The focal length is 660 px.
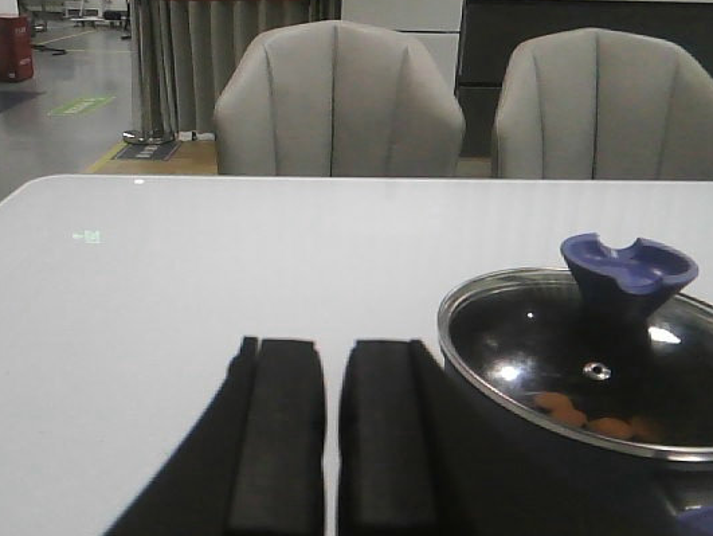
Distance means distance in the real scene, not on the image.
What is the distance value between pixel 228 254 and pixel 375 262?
144mm

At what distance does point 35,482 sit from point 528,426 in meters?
0.261

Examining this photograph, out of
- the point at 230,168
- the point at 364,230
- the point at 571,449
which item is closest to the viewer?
the point at 571,449

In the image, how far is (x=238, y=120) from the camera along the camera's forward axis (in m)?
1.230

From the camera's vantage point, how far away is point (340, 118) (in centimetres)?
134.9

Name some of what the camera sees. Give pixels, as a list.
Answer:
- lid [533, 352]

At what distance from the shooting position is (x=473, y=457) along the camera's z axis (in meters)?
0.083

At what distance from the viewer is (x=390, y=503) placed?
0.082 m

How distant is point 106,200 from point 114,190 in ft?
0.129

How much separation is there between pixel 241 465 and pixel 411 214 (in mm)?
694

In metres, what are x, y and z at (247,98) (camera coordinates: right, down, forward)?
(-0.209, -0.326, 1.245)

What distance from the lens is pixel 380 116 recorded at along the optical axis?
132.4 cm

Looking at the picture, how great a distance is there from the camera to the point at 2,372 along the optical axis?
449mm

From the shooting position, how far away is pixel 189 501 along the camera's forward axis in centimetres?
7.4

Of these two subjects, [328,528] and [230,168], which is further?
[230,168]

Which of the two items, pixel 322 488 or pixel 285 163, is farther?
pixel 285 163

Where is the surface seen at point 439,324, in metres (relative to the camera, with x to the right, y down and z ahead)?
(0.044, 0.030, 0.357)

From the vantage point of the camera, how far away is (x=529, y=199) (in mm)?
828
